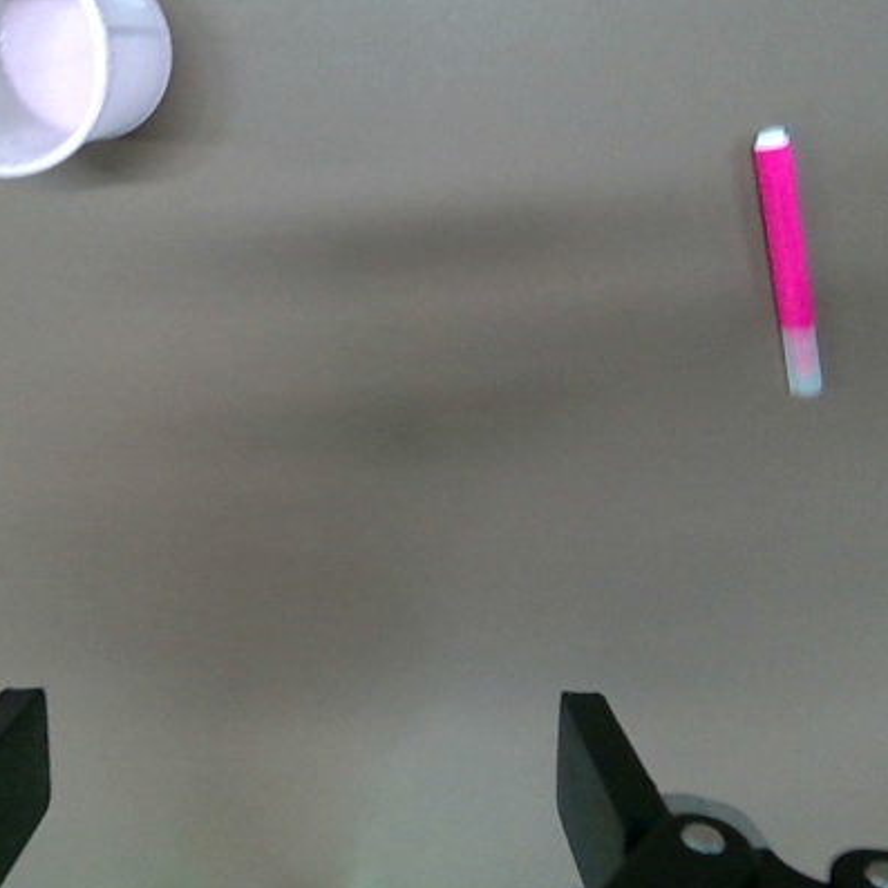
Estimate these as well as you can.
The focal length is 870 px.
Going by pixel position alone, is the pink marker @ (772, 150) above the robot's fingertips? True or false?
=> True.
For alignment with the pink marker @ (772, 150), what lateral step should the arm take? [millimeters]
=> Probably 197 mm to the right.
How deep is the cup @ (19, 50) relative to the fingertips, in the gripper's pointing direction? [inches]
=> 9.9 in forward.
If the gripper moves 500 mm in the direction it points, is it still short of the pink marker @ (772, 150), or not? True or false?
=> false
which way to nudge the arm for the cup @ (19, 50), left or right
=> Confirmed: left.
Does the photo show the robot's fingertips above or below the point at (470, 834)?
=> The robot's fingertips appear above the point at (470, 834) in the photo.
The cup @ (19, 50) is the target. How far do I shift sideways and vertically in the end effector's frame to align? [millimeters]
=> Shift 148 mm to the left and 195 mm up.
